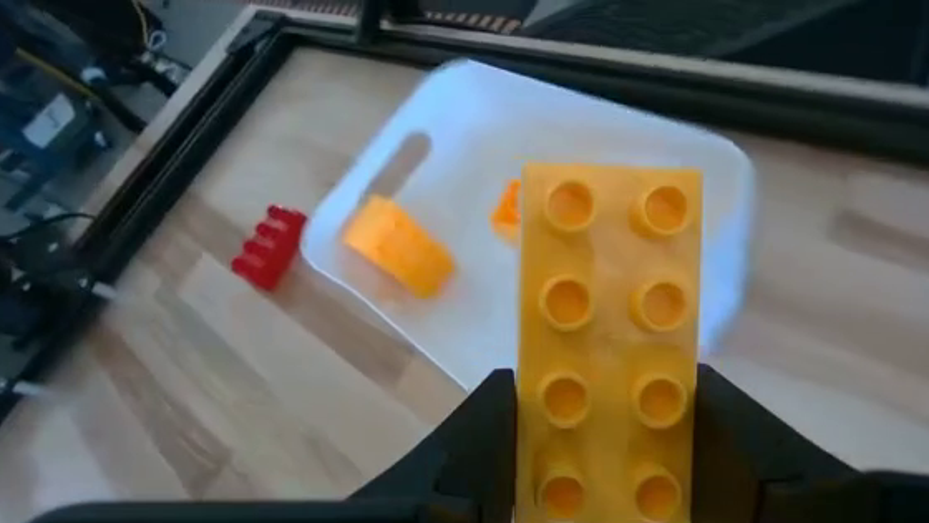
A box must be placed so both the glossy studded orange block at pixel [611, 216] and the yellow-orange block at pixel [390, 239] are to its left in the image. Which one should it sit just beside, the yellow-orange block at pixel [390, 239] or the glossy studded orange block at pixel [611, 216]?
Answer:
the glossy studded orange block
Towing the yellow-orange block at pixel [390, 239] and the glossy studded orange block at pixel [611, 216] away from the lens together, is the glossy studded orange block at pixel [611, 216] the trailing one?
Answer:
yes
Moving the glossy studded orange block at pixel [611, 216] which way, left or right, would make it more off-centre in the picture?
Answer:
right
Pulled directly away from the camera, would the yellow-orange block at pixel [390, 239] lead the way ahead of the glossy studded orange block at pixel [611, 216]?
Answer:
yes
